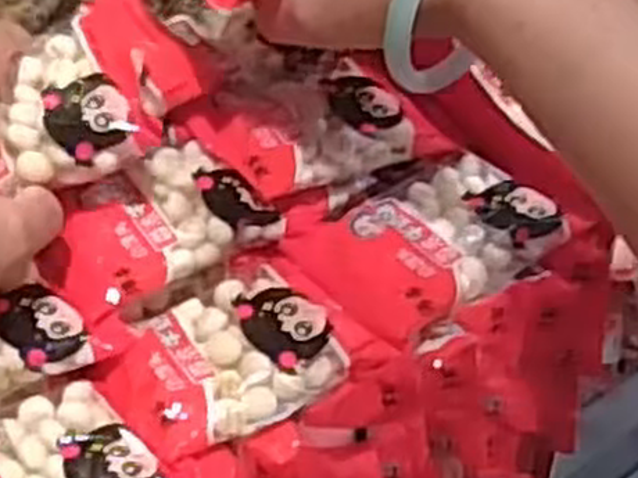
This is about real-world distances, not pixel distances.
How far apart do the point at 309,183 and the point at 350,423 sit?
10.8cm

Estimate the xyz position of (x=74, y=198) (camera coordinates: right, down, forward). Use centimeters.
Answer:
(-10.3, -1.7, 45.6)

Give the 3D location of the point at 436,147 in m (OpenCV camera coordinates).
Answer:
(0.054, -0.042, 0.502)

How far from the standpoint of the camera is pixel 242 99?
49.3 centimetres

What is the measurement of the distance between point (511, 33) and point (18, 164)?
198mm

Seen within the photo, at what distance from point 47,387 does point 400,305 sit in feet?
0.473

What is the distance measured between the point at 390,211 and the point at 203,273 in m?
0.086

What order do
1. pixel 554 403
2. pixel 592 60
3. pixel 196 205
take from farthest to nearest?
pixel 554 403, pixel 196 205, pixel 592 60

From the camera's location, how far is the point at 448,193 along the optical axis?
1.589 feet

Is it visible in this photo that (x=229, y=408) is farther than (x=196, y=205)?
No

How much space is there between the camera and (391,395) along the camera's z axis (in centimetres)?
43.5

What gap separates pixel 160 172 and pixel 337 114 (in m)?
0.084

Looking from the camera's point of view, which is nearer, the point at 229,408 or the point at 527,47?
the point at 527,47

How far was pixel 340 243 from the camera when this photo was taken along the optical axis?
0.466 m

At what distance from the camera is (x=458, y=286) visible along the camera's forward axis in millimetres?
449

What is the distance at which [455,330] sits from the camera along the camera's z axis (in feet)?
1.455

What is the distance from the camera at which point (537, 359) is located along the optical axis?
482mm

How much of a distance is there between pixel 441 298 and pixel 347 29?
4.58 inches

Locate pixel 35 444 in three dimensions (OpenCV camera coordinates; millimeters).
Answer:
(-106, 77, 406)

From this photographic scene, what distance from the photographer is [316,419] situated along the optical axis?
433 millimetres

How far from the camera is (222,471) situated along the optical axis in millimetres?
403

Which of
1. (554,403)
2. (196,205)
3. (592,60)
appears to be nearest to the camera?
(592,60)

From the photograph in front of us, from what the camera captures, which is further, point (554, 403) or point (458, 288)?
point (554, 403)
